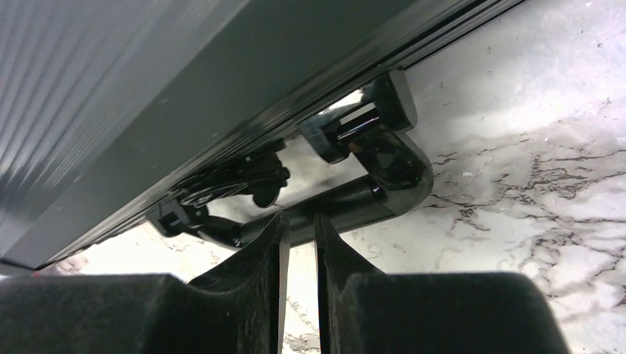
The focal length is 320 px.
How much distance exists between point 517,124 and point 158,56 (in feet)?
0.408

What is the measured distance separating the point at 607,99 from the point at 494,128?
0.034 m

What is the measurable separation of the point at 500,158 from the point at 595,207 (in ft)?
0.122

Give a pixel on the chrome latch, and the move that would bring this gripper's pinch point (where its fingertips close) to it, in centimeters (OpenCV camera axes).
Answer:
[355,122], offset (1.8, -3.7, -4.8)

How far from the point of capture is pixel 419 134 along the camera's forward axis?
14.2 centimetres

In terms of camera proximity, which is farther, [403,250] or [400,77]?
[403,250]

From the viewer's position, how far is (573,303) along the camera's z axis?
0.437 feet

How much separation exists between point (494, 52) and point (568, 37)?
0.072ft

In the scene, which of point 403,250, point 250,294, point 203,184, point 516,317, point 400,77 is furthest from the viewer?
point 403,250

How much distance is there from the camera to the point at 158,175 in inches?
3.48

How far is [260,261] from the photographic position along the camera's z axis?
0.290 ft

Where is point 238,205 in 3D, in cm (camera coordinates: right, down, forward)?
(-5.0, 1.7, 21.0)

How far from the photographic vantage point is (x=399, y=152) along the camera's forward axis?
0.110m

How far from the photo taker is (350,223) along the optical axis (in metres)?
0.151

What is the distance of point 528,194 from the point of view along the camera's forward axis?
128mm

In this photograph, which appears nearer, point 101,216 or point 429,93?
point 101,216

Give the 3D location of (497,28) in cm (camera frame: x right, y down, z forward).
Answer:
(6.7, -5.5, 11.6)

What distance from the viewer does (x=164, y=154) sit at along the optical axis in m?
0.081
